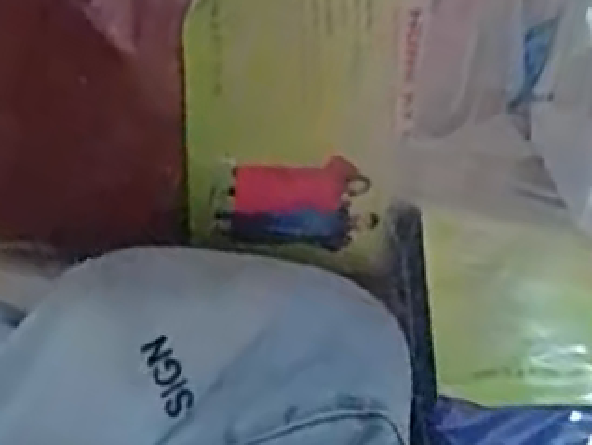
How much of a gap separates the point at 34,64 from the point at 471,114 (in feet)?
0.789

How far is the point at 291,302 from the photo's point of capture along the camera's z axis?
52.2 centimetres

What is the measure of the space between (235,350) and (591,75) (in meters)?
0.281

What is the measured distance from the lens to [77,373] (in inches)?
18.76

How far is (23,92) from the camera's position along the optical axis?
586 mm

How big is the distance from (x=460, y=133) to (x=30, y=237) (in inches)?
9.79

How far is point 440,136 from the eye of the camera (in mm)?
598

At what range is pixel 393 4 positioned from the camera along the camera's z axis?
22.29 inches

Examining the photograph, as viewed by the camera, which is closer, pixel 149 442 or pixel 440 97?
pixel 149 442

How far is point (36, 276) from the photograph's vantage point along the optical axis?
625 millimetres

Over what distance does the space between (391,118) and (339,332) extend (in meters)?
0.134

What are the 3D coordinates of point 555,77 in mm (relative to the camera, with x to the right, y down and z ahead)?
(147, -82, 631)

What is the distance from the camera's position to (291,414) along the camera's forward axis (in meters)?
0.487

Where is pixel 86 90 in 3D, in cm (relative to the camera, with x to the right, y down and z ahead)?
(-11.4, -7.2, 58.2)

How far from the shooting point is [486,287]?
0.577 m

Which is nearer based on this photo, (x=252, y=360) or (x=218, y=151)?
(x=252, y=360)

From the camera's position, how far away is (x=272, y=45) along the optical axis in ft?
1.869

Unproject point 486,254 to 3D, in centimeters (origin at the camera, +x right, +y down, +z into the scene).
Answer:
(10.1, 1.7, 58.6)

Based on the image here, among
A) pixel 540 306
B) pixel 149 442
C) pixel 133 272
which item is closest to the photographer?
pixel 149 442

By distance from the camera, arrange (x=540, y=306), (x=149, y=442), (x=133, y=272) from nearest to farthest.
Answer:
1. (x=149, y=442)
2. (x=133, y=272)
3. (x=540, y=306)

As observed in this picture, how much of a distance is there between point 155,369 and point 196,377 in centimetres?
1.9

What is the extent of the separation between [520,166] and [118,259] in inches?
8.90

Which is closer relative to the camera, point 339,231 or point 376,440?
point 376,440
